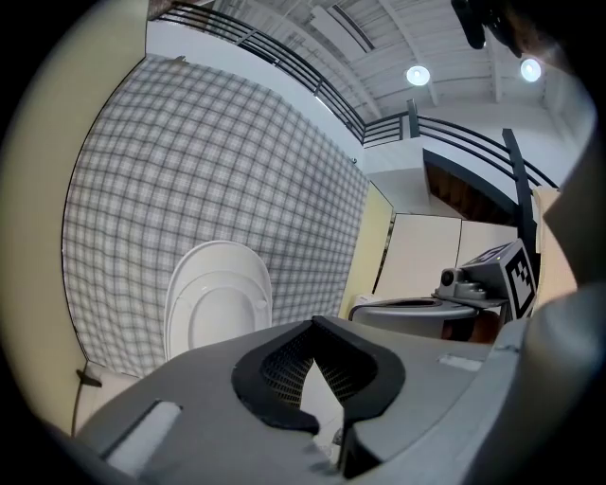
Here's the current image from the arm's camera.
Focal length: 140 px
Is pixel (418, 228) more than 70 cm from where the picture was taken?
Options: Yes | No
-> Yes
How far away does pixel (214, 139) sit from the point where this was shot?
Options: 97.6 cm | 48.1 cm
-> 48.1 cm
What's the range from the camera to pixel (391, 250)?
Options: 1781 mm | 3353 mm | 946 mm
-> 1781 mm
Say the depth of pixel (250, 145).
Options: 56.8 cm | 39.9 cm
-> 56.8 cm
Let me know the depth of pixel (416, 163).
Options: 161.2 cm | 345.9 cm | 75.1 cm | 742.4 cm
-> 161.2 cm
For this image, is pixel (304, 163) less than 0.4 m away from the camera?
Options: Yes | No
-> No
